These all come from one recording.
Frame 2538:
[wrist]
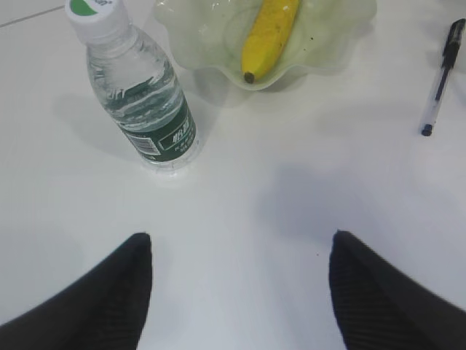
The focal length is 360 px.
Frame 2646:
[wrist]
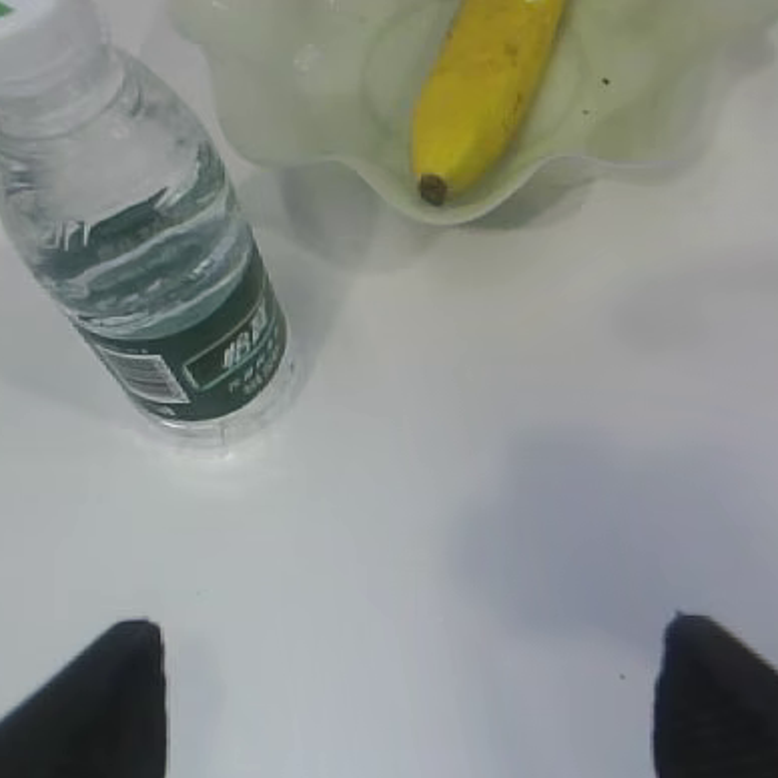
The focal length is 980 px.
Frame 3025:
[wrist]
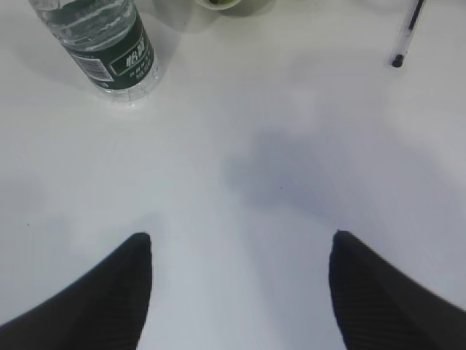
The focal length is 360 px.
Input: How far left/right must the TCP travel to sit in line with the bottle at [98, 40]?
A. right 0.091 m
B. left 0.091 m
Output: B
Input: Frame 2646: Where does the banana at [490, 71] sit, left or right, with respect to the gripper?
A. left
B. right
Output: B
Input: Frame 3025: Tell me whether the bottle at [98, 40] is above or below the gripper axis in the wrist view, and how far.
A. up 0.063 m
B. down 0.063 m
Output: A
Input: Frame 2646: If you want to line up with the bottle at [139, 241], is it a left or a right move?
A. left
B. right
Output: A
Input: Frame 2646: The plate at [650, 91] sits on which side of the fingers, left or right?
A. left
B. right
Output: B
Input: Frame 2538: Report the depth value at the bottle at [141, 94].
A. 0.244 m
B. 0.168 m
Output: A
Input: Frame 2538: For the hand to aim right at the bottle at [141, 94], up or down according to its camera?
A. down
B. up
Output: B
